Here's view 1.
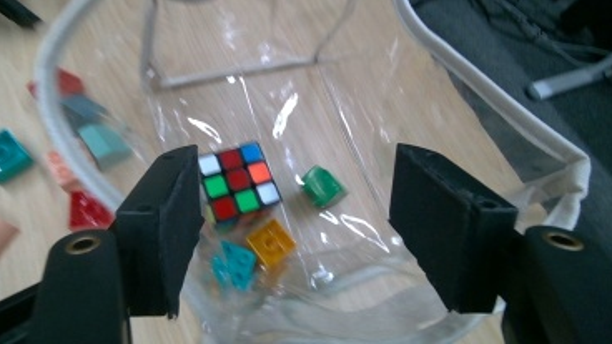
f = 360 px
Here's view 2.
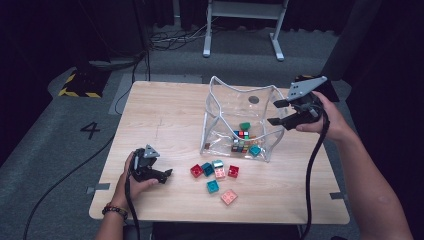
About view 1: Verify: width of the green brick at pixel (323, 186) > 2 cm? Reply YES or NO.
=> YES
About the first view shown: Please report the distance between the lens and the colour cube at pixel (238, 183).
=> 28.5 cm
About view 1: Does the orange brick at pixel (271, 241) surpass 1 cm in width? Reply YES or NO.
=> YES
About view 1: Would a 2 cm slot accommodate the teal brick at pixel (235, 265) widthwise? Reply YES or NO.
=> NO
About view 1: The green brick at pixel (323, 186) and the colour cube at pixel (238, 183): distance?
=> 8.4 cm
